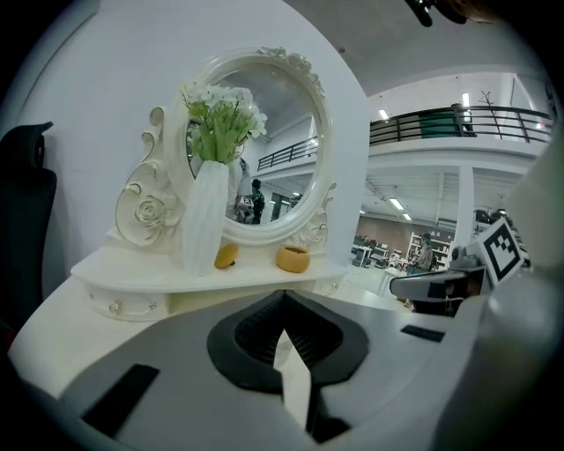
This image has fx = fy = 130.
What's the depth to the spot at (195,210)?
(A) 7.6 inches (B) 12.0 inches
A
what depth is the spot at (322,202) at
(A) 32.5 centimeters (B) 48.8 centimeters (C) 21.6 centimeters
B
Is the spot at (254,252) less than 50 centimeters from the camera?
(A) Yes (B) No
A
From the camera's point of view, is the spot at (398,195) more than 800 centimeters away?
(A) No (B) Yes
A
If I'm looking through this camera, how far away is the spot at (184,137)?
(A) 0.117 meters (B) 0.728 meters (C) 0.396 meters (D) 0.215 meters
D
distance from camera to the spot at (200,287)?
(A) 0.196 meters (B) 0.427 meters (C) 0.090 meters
A
